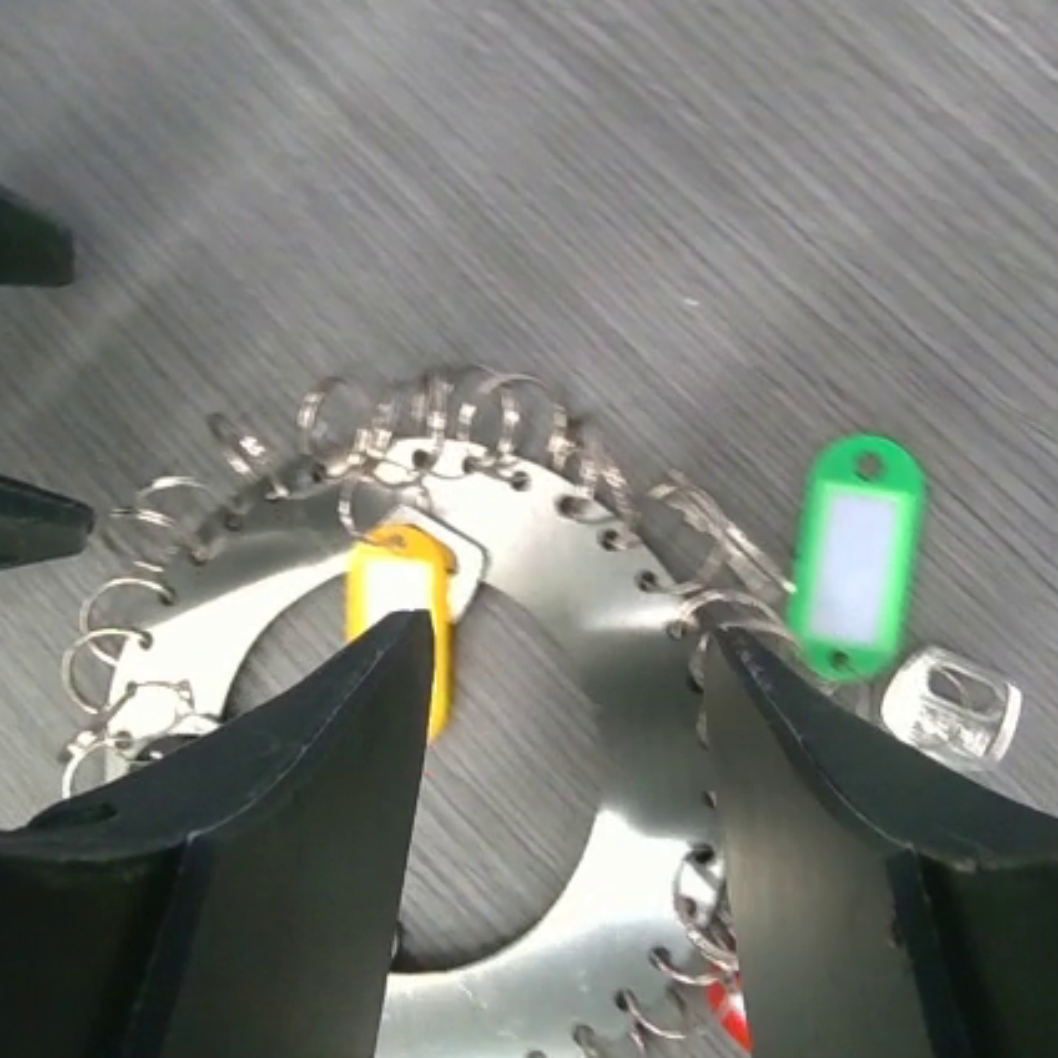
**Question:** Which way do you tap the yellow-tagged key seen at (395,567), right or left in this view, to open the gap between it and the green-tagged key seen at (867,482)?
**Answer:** left

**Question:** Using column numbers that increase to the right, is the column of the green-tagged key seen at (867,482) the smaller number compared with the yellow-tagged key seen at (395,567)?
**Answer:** no

